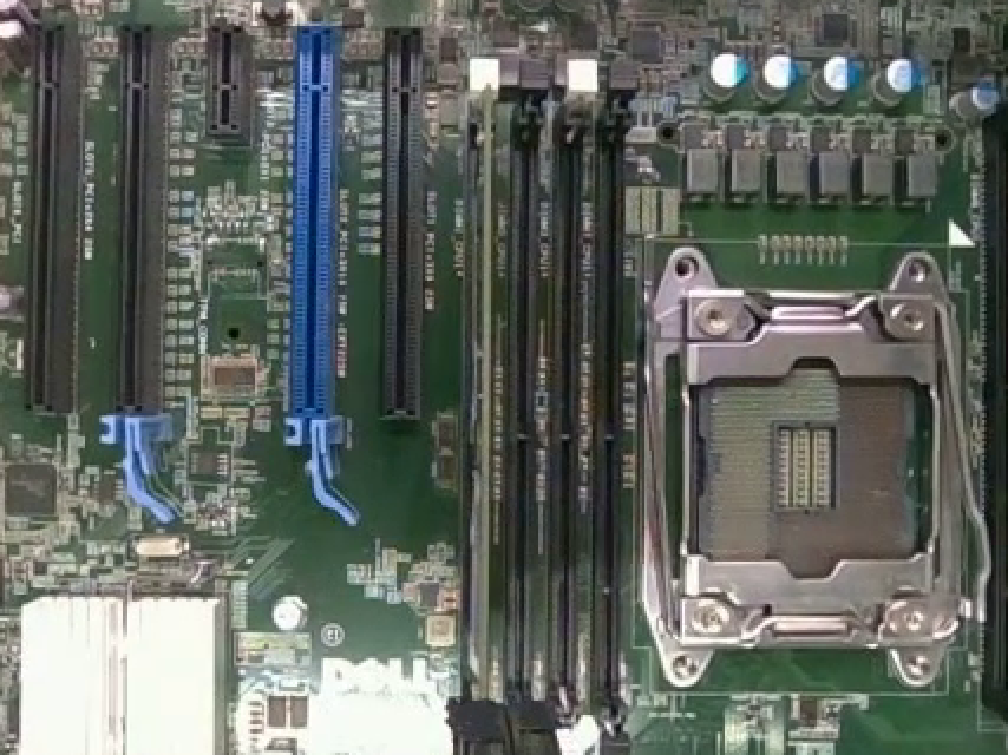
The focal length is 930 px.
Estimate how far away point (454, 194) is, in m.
0.22
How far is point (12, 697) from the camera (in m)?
0.22
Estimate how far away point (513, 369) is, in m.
0.22
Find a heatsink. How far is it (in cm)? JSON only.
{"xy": [123, 704], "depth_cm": 20.9}
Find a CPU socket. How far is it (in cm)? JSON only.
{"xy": [806, 482], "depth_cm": 21.9}
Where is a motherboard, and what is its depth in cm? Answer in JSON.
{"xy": [574, 270], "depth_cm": 22.0}
